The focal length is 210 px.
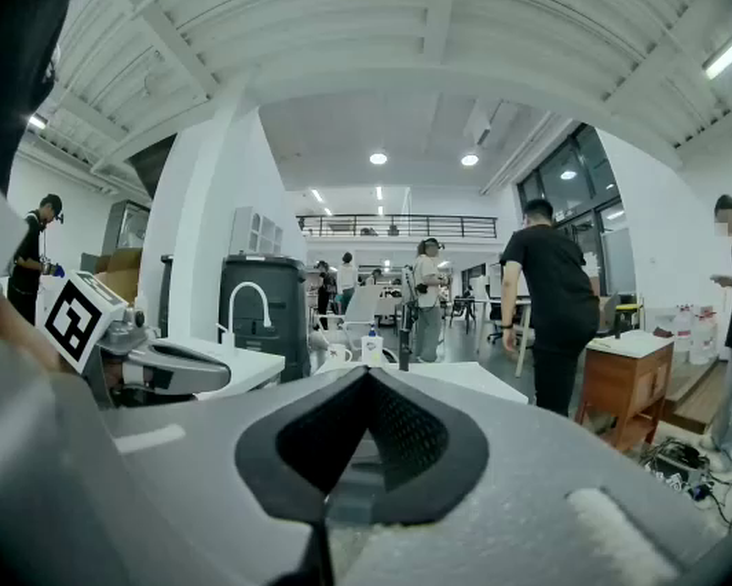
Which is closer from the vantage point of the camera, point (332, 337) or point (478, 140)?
point (332, 337)

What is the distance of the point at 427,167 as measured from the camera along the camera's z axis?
5475 mm

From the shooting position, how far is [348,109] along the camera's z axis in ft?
11.818

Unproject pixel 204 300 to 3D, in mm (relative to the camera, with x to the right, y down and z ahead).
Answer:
(-958, 66, 1067)

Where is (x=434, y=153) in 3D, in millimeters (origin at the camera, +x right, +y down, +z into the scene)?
(1915, -3864, 4877)

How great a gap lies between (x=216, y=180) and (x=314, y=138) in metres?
4.734

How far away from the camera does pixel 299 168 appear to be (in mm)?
5449

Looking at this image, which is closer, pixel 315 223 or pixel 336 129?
pixel 336 129

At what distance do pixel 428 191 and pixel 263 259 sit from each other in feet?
20.620

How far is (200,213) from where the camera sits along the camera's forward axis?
3.200 ft

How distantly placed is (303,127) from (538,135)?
552.0 cm

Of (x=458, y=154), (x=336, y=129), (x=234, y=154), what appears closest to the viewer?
(x=234, y=154)

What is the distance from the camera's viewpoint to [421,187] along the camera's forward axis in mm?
6097

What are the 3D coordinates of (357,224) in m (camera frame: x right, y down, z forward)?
(-0.287, -2.139, 6.305)

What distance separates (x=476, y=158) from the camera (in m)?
4.705

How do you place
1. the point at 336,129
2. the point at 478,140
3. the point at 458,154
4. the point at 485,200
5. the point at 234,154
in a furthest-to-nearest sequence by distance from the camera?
the point at 485,200
the point at 458,154
the point at 336,129
the point at 478,140
the point at 234,154

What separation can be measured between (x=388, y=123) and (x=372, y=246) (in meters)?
3.421

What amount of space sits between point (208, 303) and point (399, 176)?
637.4 centimetres

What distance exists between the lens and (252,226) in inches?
95.42

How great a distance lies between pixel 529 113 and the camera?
2848 millimetres

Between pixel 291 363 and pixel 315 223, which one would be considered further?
pixel 315 223

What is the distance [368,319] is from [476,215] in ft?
20.077

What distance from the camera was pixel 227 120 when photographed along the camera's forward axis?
3.230 feet
